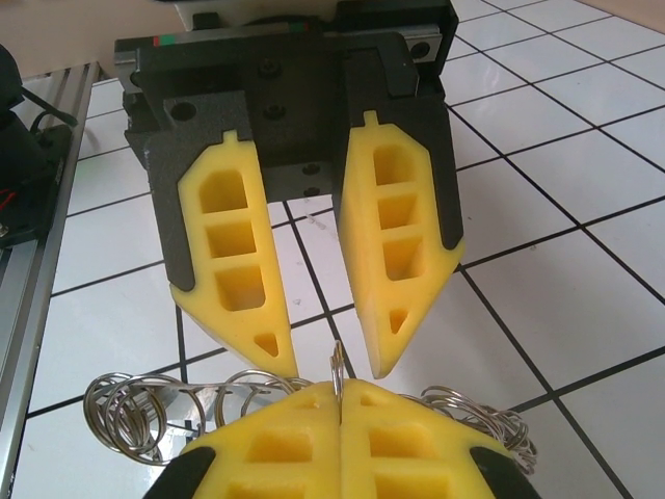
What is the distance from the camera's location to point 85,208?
1.283ft

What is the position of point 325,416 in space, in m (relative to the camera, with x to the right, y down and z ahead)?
(-0.001, 0.029, 0.074)

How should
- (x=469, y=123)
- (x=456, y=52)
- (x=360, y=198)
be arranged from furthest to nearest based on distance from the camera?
(x=456, y=52) > (x=469, y=123) > (x=360, y=198)

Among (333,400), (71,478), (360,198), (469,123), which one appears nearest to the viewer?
(333,400)

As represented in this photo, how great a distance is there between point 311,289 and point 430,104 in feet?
0.66

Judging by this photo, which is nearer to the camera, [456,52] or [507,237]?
[507,237]

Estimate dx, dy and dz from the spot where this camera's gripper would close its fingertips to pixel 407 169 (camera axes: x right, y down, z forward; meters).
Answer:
(0.018, -0.056, 0.015)

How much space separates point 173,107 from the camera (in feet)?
0.34

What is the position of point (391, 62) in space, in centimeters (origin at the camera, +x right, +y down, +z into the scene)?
(1.6, -5.1, 10.9)

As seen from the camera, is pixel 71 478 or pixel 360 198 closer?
pixel 360 198

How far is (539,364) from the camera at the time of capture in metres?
0.24

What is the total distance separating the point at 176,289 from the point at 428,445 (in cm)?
6.4

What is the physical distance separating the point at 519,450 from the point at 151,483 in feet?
0.64

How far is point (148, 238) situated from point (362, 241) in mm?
297

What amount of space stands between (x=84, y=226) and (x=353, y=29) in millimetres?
347

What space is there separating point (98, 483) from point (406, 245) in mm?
228

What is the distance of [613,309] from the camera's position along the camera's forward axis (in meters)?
0.26

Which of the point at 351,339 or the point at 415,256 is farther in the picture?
the point at 351,339

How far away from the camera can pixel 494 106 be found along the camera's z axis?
1.405 ft

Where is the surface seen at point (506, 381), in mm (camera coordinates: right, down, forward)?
(100, 73, 235)

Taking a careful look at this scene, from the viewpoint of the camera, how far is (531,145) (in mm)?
378

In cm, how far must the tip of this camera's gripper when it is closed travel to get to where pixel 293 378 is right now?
1.4

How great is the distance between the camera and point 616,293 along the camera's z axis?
26.4 cm

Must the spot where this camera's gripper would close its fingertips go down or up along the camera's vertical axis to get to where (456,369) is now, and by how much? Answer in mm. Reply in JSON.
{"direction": "down", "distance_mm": 34}

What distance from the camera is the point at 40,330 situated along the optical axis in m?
0.30

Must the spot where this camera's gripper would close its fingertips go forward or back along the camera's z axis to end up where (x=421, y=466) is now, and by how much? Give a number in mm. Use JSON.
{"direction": "back", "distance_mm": 34}

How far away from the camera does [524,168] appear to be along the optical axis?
35.7 cm
